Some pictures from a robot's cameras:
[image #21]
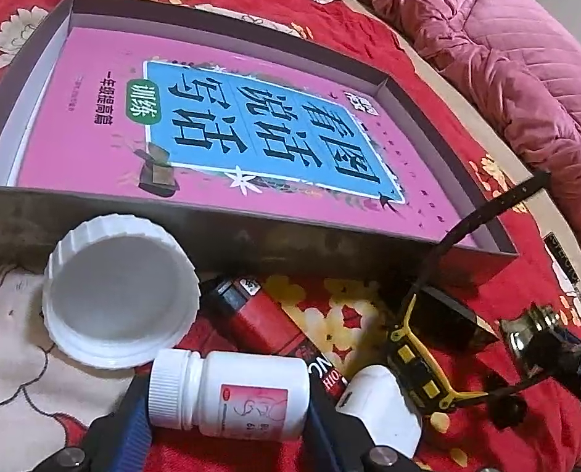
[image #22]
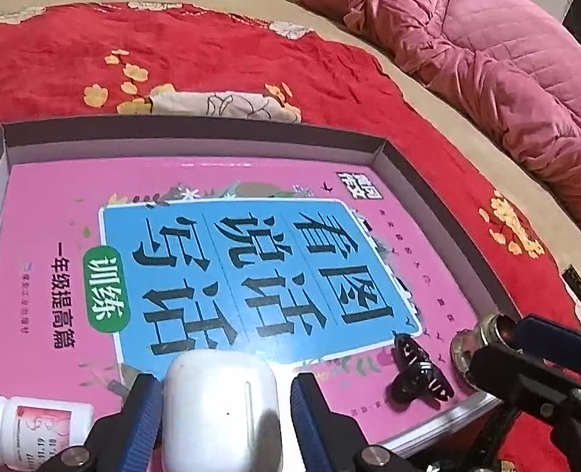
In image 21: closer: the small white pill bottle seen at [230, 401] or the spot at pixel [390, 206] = small white pill bottle seen at [230, 401]
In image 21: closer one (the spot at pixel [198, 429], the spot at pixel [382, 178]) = spot at pixel [198, 429]
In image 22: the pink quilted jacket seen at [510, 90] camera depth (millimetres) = 636
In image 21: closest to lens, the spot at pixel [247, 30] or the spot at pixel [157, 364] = spot at pixel [157, 364]
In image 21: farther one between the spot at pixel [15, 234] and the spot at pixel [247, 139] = spot at pixel [247, 139]
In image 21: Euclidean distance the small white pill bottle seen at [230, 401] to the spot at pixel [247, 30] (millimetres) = 294
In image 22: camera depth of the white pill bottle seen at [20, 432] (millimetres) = 83
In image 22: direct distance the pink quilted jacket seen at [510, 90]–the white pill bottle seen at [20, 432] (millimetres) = 853
